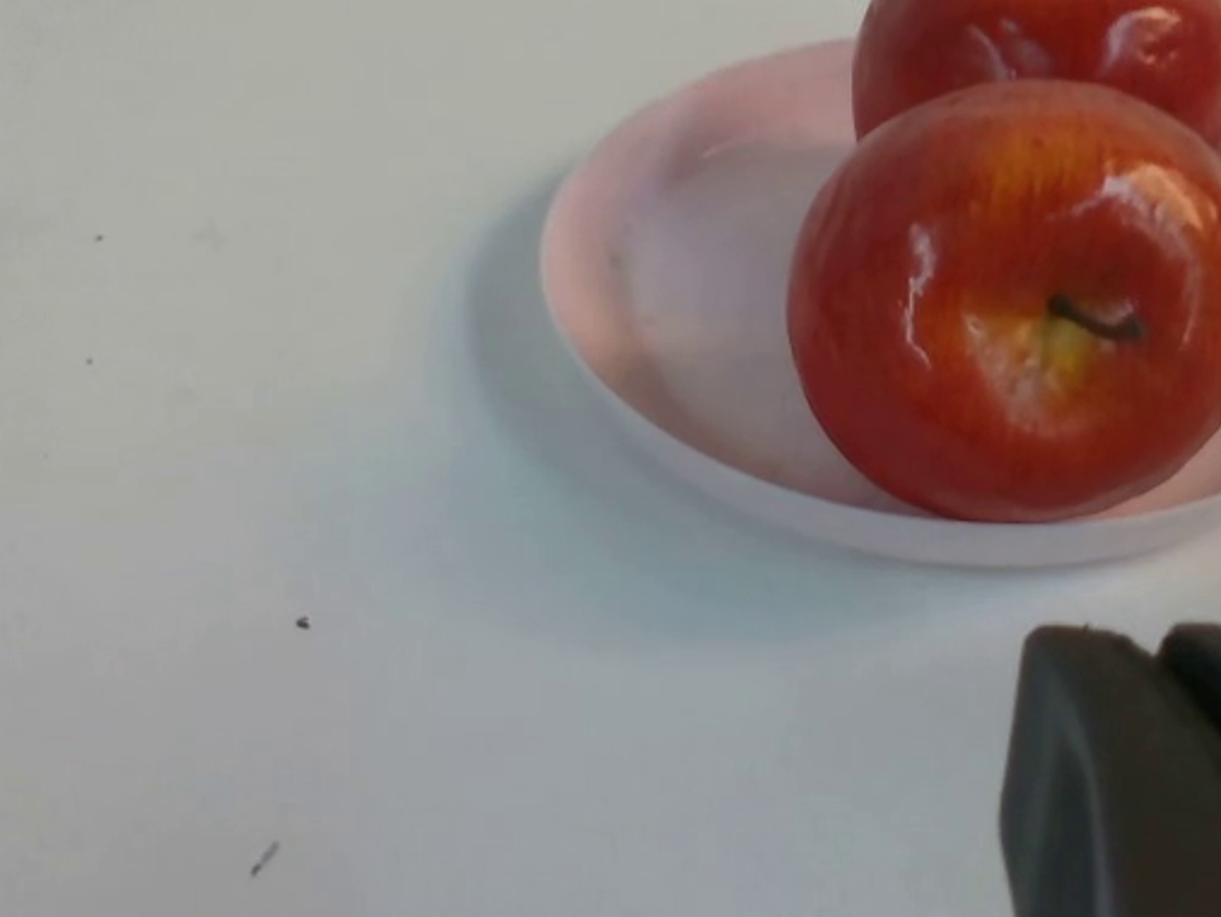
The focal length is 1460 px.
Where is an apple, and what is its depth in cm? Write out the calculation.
Position in the image: (1029, 293)
Edge pixels: (1026, 80), (1026, 520)
Span in the image = 520 - 80 = 440 px
Physical span ≈ 7.7 cm
Depth = focal length * physical span / span in the image = 1460 * 7.7 / 440 = 25.6 cm
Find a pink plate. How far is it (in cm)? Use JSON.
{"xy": [669, 232], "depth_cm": 36.6}
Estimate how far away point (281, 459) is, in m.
0.316
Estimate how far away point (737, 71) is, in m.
0.389
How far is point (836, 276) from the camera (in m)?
0.258
